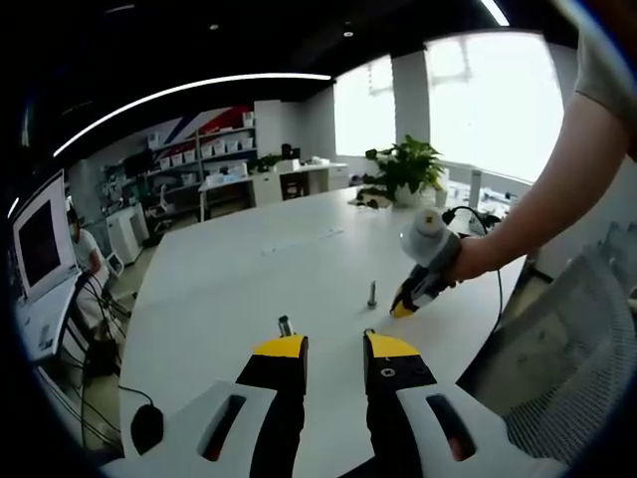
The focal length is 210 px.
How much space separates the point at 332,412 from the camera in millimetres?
215

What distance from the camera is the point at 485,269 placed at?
0.239 m

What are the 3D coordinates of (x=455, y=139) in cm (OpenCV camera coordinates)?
(153.0, -128.7, 205.4)

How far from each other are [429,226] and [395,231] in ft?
1.687

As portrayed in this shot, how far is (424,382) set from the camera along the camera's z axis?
61mm

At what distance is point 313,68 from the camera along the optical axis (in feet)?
11.690

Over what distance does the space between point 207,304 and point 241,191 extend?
4852mm

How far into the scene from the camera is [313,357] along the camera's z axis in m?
0.305

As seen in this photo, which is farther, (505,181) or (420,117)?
(420,117)

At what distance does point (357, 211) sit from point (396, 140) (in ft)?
8.258

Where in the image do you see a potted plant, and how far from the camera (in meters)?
(406,171), 0.923 meters

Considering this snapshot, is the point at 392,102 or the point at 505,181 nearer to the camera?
the point at 505,181

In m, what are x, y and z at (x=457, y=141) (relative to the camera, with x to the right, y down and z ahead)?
(1.547, -1.256, 2.042)

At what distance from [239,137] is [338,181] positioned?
341.5 cm

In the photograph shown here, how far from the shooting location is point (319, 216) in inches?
37.00

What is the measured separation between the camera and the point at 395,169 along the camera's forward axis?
94.5 cm

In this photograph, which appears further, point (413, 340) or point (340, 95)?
point (340, 95)

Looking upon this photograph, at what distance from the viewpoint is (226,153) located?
4557mm
